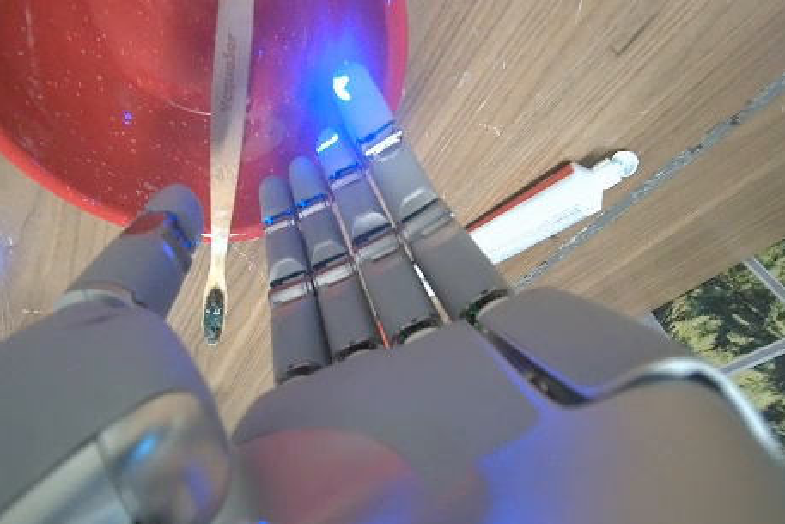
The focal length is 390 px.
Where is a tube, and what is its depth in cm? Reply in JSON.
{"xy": [552, 203], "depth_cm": 27.3}
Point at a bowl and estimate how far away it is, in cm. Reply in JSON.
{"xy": [31, 100], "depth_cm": 16.2}
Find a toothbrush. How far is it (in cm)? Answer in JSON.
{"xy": [229, 85], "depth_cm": 16.1}
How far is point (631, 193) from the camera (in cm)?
32.1
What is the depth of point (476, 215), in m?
0.31
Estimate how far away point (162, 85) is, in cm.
19.2
